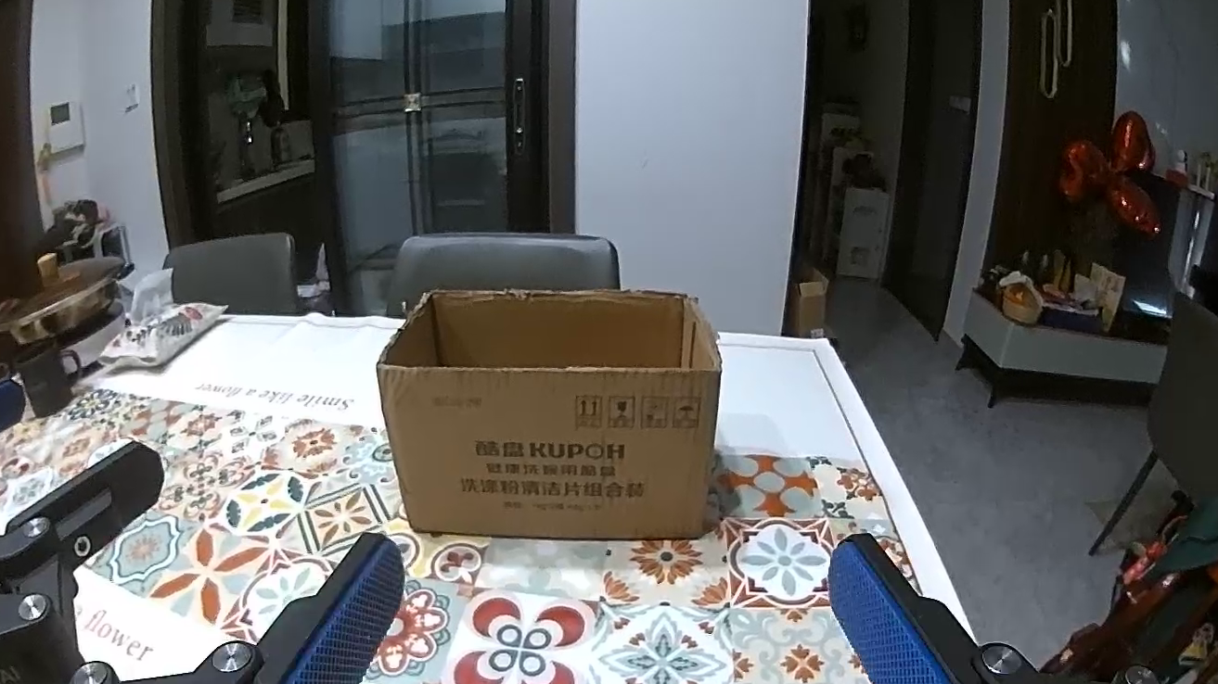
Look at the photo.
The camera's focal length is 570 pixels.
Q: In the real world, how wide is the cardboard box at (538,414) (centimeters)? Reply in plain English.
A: The width across the cardboard box at (538,414) works out to 22.9 centimeters.
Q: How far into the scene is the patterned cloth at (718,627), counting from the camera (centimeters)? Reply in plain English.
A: The distance from the camera to the patterned cloth at (718,627) is 35.9 centimeters.
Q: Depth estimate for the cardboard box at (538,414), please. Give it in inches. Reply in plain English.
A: From the lens, the cardboard box at (538,414) is about 14.8 inches away.
